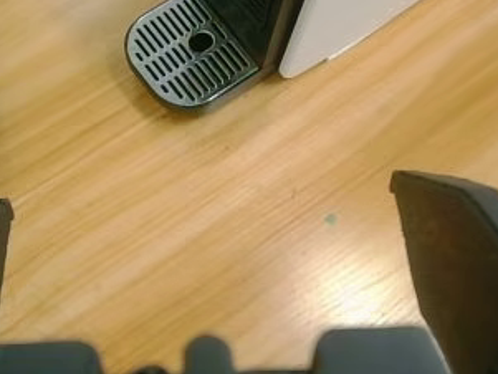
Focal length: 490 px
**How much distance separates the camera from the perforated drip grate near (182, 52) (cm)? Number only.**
35.3

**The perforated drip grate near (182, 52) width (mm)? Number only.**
74

